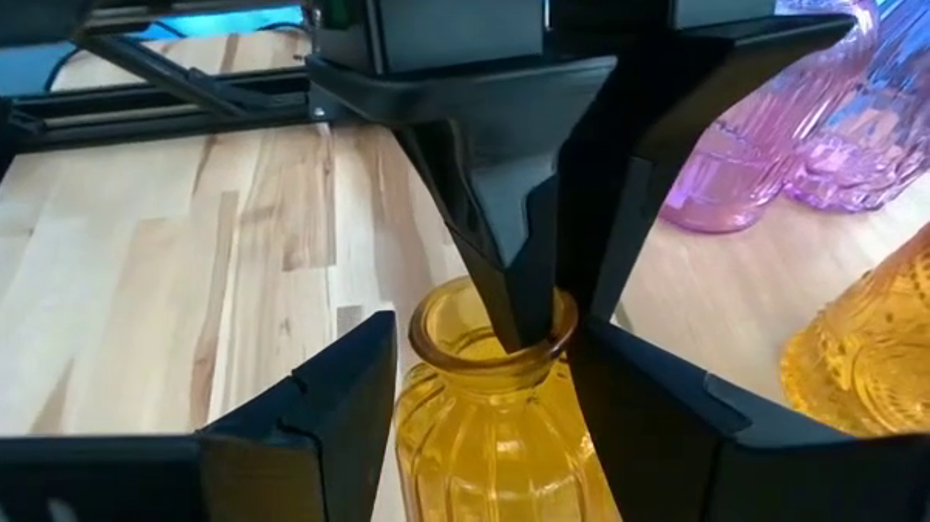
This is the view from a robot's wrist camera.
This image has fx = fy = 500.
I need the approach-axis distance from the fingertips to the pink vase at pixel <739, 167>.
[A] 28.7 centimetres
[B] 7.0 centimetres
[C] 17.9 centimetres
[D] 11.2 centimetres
[D] 11.2 centimetres
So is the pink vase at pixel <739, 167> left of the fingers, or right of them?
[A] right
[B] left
[A] right
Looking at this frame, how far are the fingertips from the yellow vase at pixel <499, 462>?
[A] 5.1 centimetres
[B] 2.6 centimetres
[B] 2.6 centimetres
